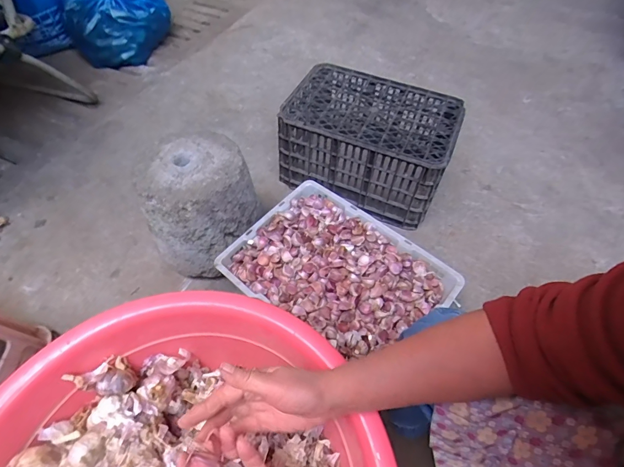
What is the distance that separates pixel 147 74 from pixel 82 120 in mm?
370

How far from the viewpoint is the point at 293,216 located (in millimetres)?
916

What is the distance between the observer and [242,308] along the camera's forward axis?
50.1 cm

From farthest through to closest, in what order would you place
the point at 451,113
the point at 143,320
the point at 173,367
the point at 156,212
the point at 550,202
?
the point at 550,202 > the point at 451,113 > the point at 156,212 > the point at 173,367 > the point at 143,320

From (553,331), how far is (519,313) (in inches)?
1.32

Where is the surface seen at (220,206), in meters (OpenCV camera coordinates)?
(-0.205, -0.060, 0.819)

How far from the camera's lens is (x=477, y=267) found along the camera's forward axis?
1064mm

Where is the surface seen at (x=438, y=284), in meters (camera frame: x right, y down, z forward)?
(0.306, 0.125, 0.886)

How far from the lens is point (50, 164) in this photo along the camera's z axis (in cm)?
126.9

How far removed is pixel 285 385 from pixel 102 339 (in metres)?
0.281

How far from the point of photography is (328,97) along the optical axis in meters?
1.100

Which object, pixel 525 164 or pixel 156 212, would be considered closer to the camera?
pixel 156 212

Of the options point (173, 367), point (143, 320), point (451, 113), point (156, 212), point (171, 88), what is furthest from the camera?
point (171, 88)

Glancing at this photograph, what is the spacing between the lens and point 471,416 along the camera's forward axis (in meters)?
0.423

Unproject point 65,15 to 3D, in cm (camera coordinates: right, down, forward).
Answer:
(-104.2, -92.3, 154.6)

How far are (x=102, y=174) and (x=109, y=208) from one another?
0.738 feet

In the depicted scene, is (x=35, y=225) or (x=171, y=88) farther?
(x=171, y=88)

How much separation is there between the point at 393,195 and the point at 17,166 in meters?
1.267

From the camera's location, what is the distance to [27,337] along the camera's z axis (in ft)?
2.568

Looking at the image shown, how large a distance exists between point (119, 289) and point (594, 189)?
1.610 meters

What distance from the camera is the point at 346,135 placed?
0.992 metres

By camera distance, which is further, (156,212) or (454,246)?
(454,246)

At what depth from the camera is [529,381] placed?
13.89 inches
